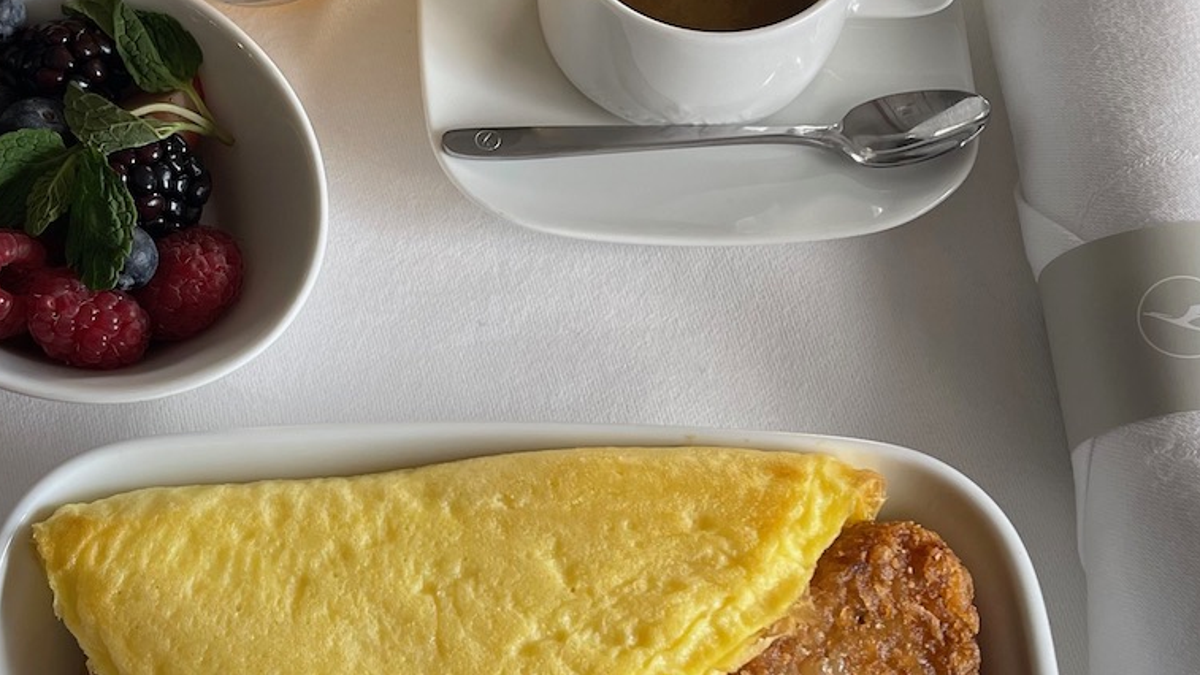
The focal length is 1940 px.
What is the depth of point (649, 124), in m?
0.37
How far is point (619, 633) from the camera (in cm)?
31.3
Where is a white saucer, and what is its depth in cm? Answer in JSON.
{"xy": [530, 87], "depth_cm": 37.6}
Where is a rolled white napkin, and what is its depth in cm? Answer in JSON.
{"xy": [1184, 487], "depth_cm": 32.4}
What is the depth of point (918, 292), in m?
0.36
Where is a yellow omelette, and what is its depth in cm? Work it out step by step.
Location: (439, 620)
Endpoints: (91, 663), (882, 498)
Apparent size = sqrt((882 - 91)^2 + (663 - 498)^2) = 808 px
Real size ≈ 13.1 cm
Depth = focal length * real size / apparent size = 1940 * 13.1 / 808 = 31.5 cm
